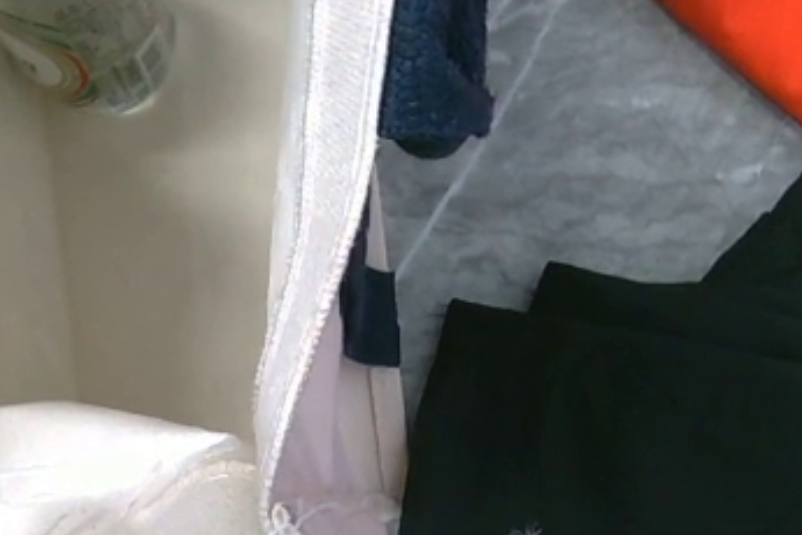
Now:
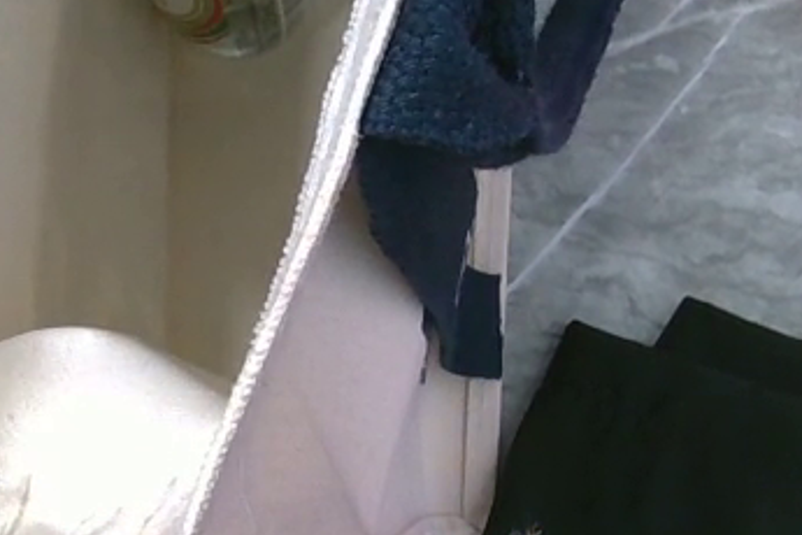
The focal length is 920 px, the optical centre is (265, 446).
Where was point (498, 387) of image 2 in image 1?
[397, 372]
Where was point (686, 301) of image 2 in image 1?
[550, 265]
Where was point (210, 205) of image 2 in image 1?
[113, 250]
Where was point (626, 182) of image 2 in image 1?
[480, 168]
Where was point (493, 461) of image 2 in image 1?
[402, 437]
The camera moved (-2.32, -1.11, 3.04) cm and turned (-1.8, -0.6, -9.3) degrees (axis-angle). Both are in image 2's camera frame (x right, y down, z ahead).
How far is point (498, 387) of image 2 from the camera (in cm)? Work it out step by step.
In image 1: (397, 372)
Lens distortion: small
With the camera's turn undone = (397, 372) rotated by (1.8, 0.6, 9.3) degrees = (420, 366)
Disparity in x = 420 - 498 = -78 px
Pixels from centre = 420 - 265 = 155 px
Depth = (focal length * move right - pixels from centre * move ahead) / disparity = (920 * (-2.32) - 155 * 3.04) / (-78) = (-2134.4 - 471.2) / (-78) = -2605.6 / (-78) = 33.4 cm
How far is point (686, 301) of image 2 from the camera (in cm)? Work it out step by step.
In image 1: (550, 265)
Lens distortion: small
With the camera's turn undone = (550, 265) rotated by (1.8, 0.6, 9.3) degrees = (590, 284)
Disparity in x = 590 - 686 = -96 px
Pixels from centre = 590 - 265 = 325 px
Depth = (focal length * move right - pixels from centre * move ahead) / disparity = (920 * (-2.32) - 325 * 3.04) / (-96) = (-2134.4 - 988) / (-96) = -3122.4 / (-96) = 32.5 cm
